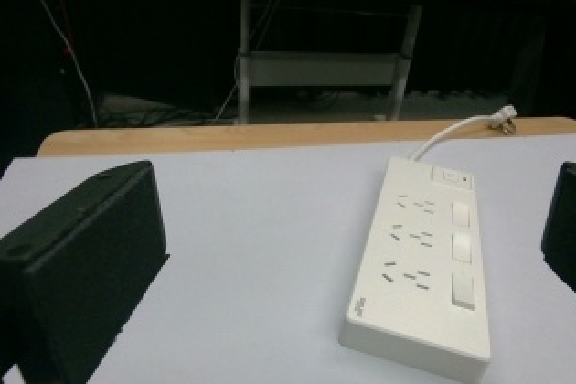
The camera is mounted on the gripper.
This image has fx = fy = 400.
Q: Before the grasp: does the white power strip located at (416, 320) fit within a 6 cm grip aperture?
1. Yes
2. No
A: 2
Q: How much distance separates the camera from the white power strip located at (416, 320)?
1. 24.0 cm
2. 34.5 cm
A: 1
